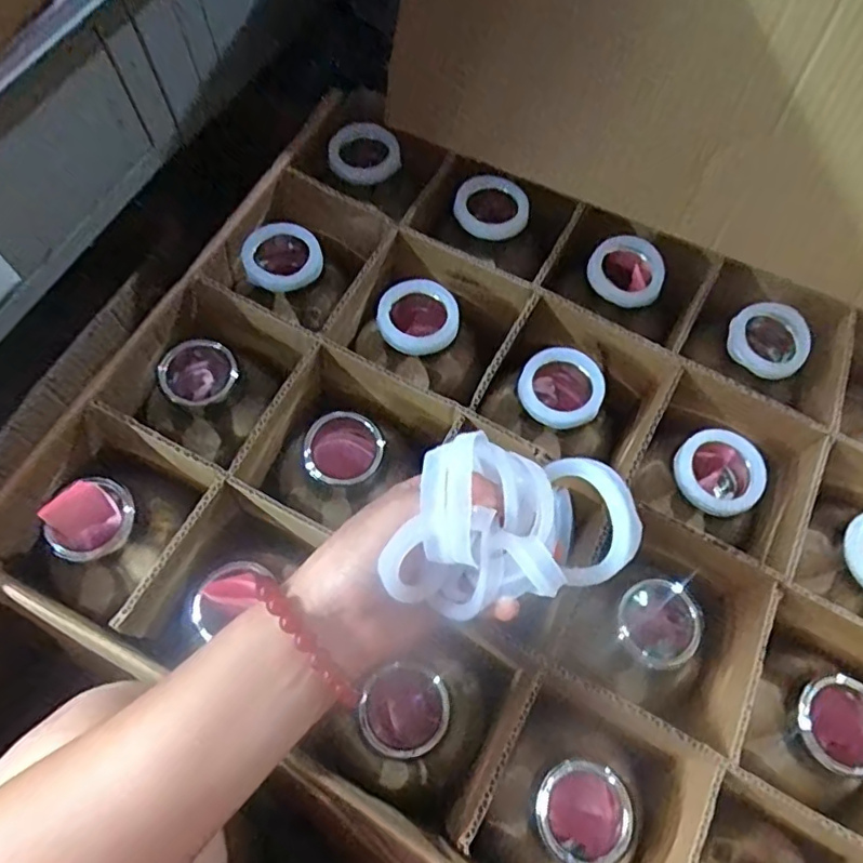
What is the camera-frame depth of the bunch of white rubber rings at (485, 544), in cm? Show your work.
Edge pixels: (384, 547), (639, 547)
Physical size across the line of sight ≈ 11.3 cm
Size in the image = 639 − 384 = 255 px
Focal length ≈ 650 px
Depth = focal length × physical size / size in the image = 650 × 11.3 / 255 = 28.8 cm
